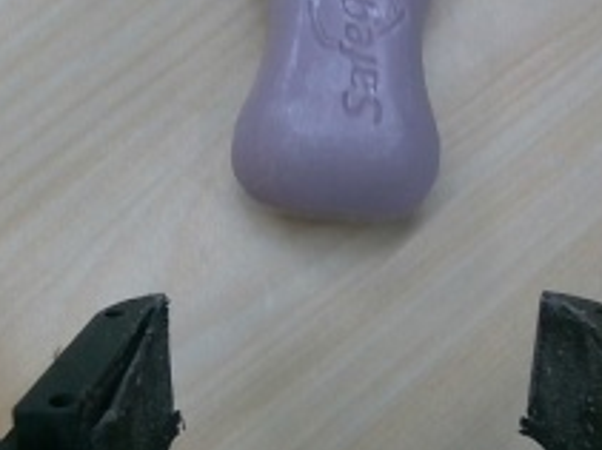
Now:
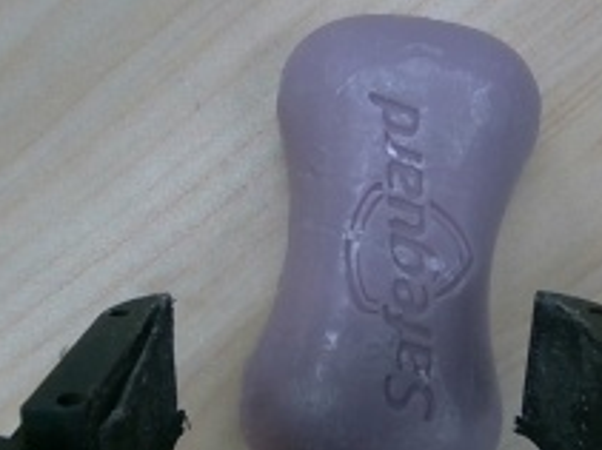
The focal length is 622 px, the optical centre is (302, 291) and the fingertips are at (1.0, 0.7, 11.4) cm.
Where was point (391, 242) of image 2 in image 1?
out of view
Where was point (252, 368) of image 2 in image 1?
[241, 112]
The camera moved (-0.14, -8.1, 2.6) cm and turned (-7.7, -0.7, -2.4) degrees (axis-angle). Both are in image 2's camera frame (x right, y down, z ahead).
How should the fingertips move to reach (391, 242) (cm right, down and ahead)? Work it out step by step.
Match in image 1: out of view, so can't triangulate
Depth by eye ≈ 11.3 cm
Right of the camera = (x - centre x) * depth / focal length = (391 - 302) * 11.3 / 622 = 1.6 cm
Down from the camera = (y - centre y) * depth / focal length = (242 - 291) * 11.3 / 622 = -0.9 cm
Offset = (right, down, depth) - fingertips = (1.6, -0.9, 11.3) - (1.0, 0.7, 11.4) = (0.6, -1.6, -0.1) cm
Between the fingers? maybe
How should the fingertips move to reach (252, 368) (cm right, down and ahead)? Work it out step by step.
Match in image 1: (241, 112)
Lens distortion: small
Without the rotation = (241, 112) rotated by (7.7, 0.7, 2.4) degrees = (256, 15)
Parallax in y = 15 - 368 = -353 px
Pixels from centre = 15 - 291 = -276 px
Depth = (focal length * move down - pixels from centre * move ahead) / parallax = (622 * (-8.1) - (-276) * 2.6) / (-353) = (-5038.2 - (-717.6)) / (-353) = -4320.6 / (-353) = 12.2 cm
Right of the camera = (x - centre x) * depth / focal length = (252 - 302) * 12.2 / 622 = -1.0 cm
Down from the camera = (y - centre y) * depth / focal length = (368 - 291) * 12.2 / 622 = 1.5 cm
Offset = (right, down, depth) - fingertips = (-1.0, 1.5, 12.2) - (1.0, 0.7, 11.4) = (-2.0, 0.8, 0.8) cm
Between the fingers? maybe
